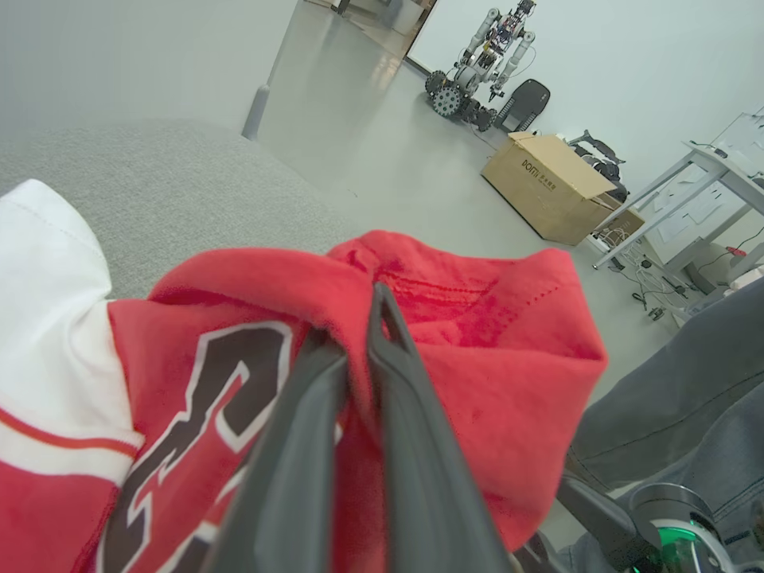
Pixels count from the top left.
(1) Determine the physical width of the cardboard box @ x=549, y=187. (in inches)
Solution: Something like 17.9 in.
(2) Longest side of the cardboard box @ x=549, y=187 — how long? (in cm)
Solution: Maybe 66.7 cm.
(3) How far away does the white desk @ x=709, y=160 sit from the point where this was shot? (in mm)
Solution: 1865 mm.
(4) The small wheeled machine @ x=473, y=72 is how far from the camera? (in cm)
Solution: The camera is 298.5 cm from the small wheeled machine @ x=473, y=72.
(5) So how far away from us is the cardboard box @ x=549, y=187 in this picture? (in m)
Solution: About 1.968 m.
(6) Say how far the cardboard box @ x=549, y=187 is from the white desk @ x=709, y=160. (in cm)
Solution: Around 79.2 cm, point to point.
